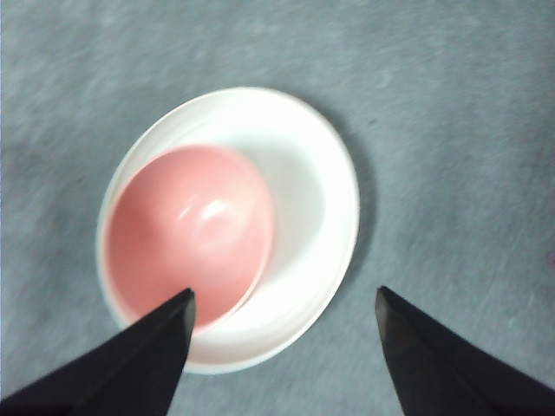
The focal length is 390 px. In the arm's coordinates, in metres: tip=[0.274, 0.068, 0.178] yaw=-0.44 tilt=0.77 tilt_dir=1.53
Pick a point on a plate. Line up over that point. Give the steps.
Plate: at (316, 191)
Going straight down, the gripper lands at: (364, 321)
Error right in the picture ≈ -0.028 m
Error up in the picture ≈ 0.091 m
Picture right, in the arm's axes = (cos(yaw), sin(yaw)) = (cos(-0.44), sin(-0.44)) = (0.905, -0.426)
Picture up, in the arm's axes = (-sin(yaw), cos(yaw)) = (0.426, 0.905)
Move = error right × picture right + error up × picture up = -0.028 × (0.905, -0.426) + 0.091 × (0.426, 0.905) = (0.013, 0.094) m
New position = tip + move = (0.274, 0.068) + (0.013, 0.094) = (0.287, 0.162) m
Distance to move = √(0.013² + 0.094²) = 0.095 m
Lined up before the move (within 0.02 m)? 0.095 ≥ 0.02, so no
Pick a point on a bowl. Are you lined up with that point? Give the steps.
Bowl: at (186, 235)
Going straight down, the gripper lands at: (364, 321)
Error right in the picture ≈ -0.134 m
Error up in the picture ≈ 0.065 m
Picture right, in the arm's axes = (cos(yaw), sin(yaw)) = (cos(-0.44), sin(-0.44)) = (0.905, -0.426)
Picture up, in the arm's axes = (-sin(yaw), cos(yaw)) = (0.426, 0.905)
Move = error right × picture right + error up × picture up = -0.134 × (0.905, -0.426) + 0.065 × (0.426, 0.905) = (-0.094, 0.116) m
New position = tip + move = (0.274, 0.068) + (-0.094, 0.116) = (0.180, 0.184) m
Distance to move = √((-0.094)² + 0.116²) = 0.149 m
Lined up (within 0.02 m)? 0.149 ≥ 0.02, so no
